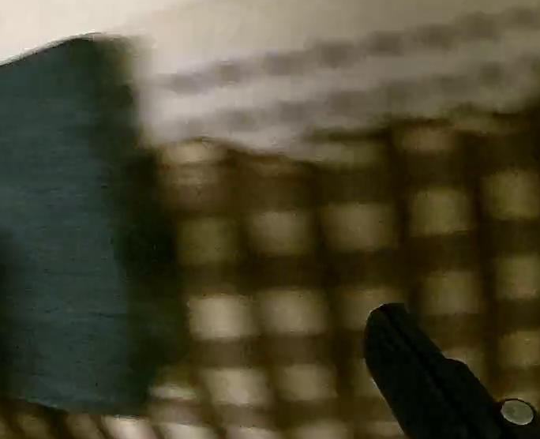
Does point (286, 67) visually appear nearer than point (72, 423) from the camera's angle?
Yes

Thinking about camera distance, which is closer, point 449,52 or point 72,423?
point 449,52

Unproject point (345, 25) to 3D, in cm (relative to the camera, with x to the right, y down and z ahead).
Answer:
(3.2, -7.4, 17.9)

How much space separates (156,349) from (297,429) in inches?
2.88

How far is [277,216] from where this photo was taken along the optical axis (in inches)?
7.58

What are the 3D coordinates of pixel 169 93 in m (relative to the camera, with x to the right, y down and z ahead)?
(-0.041, -0.053, 0.195)

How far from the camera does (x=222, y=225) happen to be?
0.197 metres

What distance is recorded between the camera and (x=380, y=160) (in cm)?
18.4

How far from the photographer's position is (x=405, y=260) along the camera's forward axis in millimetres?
184

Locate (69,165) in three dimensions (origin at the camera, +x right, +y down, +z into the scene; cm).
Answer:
(-8.9, -2.3, 20.1)

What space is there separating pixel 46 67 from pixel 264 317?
0.477ft

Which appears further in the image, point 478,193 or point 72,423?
point 72,423

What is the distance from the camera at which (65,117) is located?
0.198 m

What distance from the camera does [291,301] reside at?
194 millimetres

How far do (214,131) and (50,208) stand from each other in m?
0.084

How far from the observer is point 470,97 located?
0.177 meters

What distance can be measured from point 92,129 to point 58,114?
0.018m

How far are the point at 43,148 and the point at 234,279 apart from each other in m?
0.104

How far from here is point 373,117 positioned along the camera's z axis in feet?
0.601

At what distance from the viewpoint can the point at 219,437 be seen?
0.705 ft

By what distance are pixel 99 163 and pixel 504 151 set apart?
0.170m
